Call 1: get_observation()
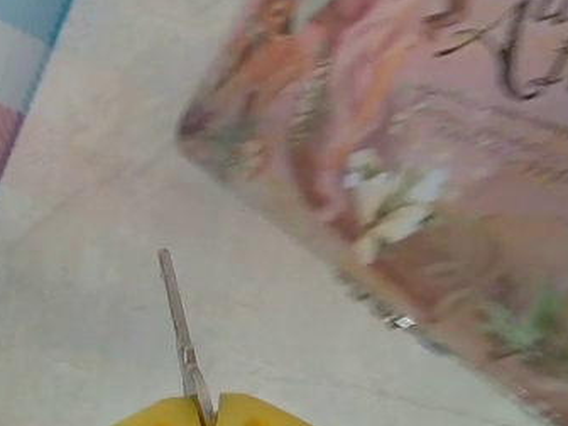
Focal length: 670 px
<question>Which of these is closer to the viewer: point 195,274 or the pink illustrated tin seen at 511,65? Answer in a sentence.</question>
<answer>Of the pink illustrated tin seen at 511,65 and point 195,274, the one nearer the lens is the pink illustrated tin seen at 511,65.</answer>
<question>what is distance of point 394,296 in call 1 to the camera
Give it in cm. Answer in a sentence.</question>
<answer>Measured from the camera, point 394,296 in call 1 is 18.2 centimetres away.</answer>
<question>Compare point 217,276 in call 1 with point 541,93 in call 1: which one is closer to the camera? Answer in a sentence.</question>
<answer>From the camera's viewpoint, the closer of point 217,276 in call 1 and point 541,93 in call 1 is point 541,93 in call 1.</answer>
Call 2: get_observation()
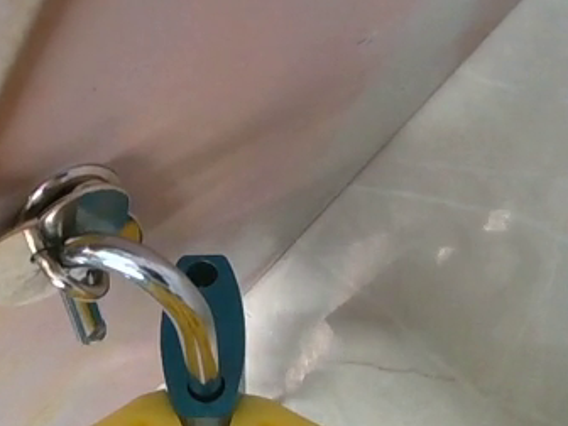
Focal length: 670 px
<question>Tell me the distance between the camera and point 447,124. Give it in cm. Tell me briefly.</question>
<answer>From the lens, point 447,124 is about 10.7 centimetres away.</answer>
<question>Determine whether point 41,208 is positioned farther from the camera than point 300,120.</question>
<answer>nope</answer>
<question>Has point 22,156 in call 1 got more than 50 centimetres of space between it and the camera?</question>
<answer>yep</answer>
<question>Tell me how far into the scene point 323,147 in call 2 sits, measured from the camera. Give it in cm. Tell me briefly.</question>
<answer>Point 323,147 in call 2 is at a depth of 10.2 centimetres.</answer>
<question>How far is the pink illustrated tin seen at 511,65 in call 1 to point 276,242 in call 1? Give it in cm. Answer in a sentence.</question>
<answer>The Euclidean distance from the pink illustrated tin seen at 511,65 in call 1 to point 276,242 in call 1 measures 18.7 centimetres.</answer>
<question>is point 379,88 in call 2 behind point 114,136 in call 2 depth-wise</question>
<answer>yep</answer>
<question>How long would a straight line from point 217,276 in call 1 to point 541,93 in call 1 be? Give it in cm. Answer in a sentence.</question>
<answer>The segment joining point 217,276 in call 1 and point 541,93 in call 1 has a length of 23.3 centimetres.</answer>
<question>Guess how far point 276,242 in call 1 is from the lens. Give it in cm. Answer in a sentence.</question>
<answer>The z-distance from the camera to point 276,242 in call 1 is 34.6 centimetres.</answer>
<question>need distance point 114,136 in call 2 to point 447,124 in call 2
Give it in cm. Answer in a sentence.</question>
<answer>The estimated distance from point 447,124 in call 2 to point 114,136 in call 2 is 5.6 centimetres.</answer>
